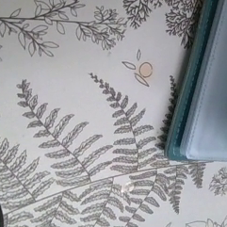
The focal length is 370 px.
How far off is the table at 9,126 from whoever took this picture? about 14.9 cm
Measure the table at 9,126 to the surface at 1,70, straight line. about 2.2 cm
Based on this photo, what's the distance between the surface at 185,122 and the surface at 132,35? about 5.0 cm
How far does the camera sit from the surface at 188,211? about 21.1 cm
